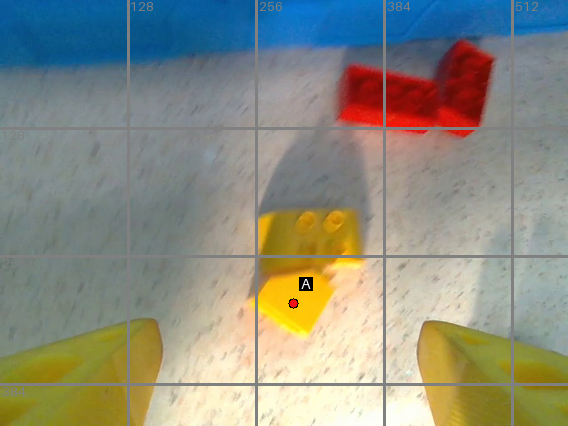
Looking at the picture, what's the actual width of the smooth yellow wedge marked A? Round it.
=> 0.03 meters.
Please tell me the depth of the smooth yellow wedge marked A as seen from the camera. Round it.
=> 0.17 meters.
